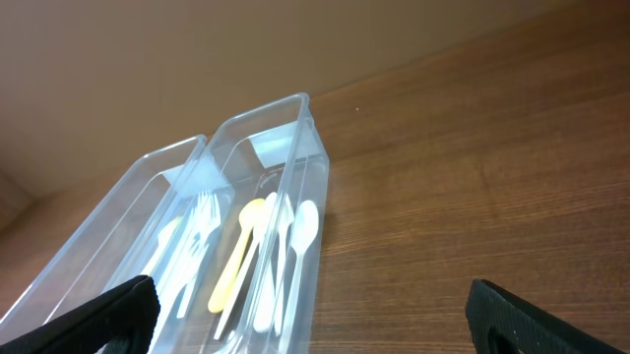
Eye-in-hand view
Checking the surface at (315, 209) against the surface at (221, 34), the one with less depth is the surface at (315, 209).
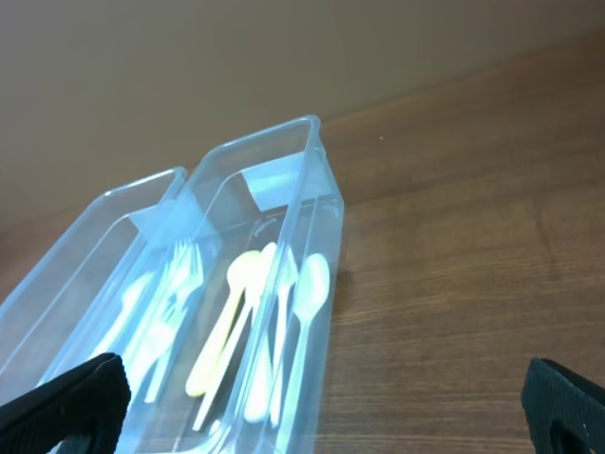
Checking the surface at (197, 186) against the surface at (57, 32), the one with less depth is the surface at (197, 186).
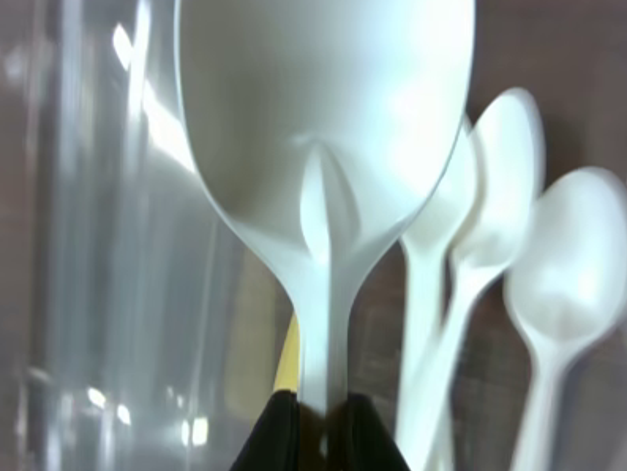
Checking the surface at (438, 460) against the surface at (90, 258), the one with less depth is the surface at (438, 460).
